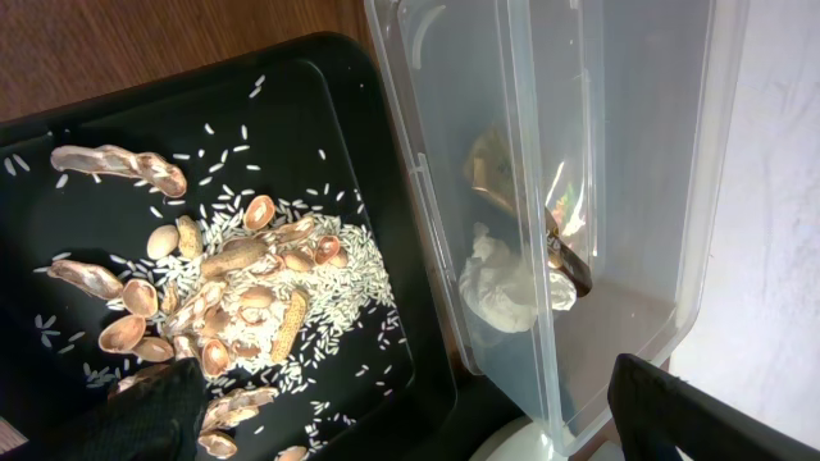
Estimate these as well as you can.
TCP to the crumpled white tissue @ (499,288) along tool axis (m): 0.17
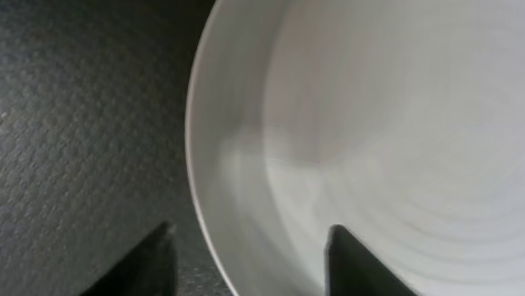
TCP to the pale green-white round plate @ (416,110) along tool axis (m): 0.04
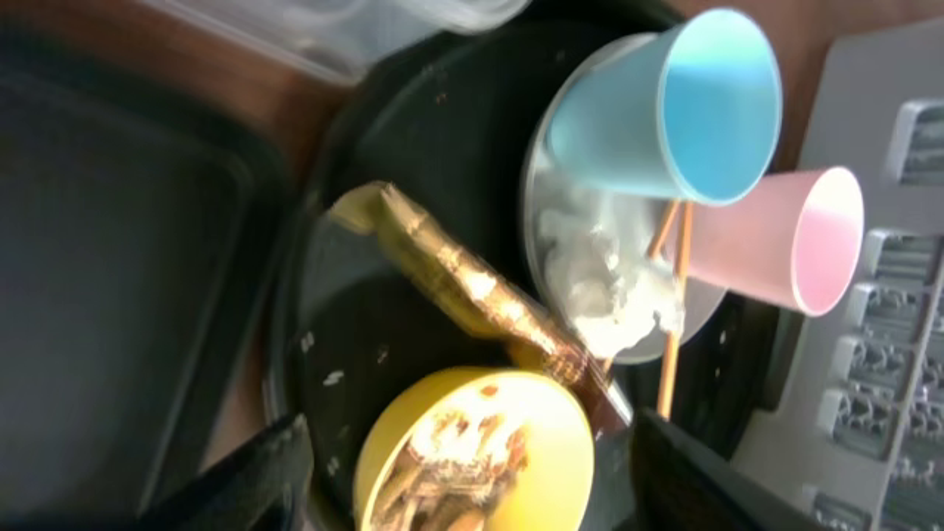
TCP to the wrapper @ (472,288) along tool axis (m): 0.11
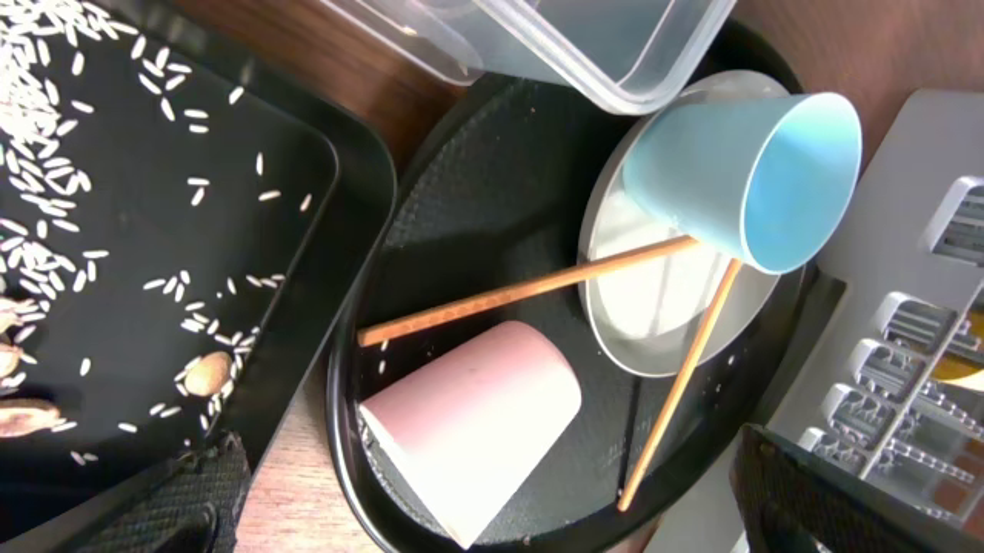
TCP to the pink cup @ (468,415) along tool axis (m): 0.09
